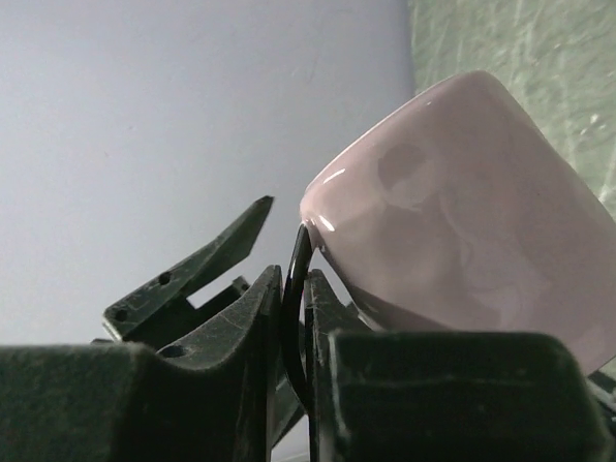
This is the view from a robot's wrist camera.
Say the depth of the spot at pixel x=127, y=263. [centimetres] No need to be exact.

61

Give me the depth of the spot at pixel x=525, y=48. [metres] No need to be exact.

0.36

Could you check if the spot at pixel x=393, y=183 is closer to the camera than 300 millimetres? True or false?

true

